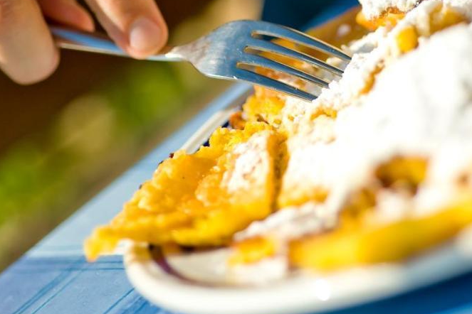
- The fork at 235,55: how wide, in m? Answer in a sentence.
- I'd put it at 0.025 metres.
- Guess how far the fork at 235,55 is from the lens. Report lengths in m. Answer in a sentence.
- It's about 0.509 metres away.
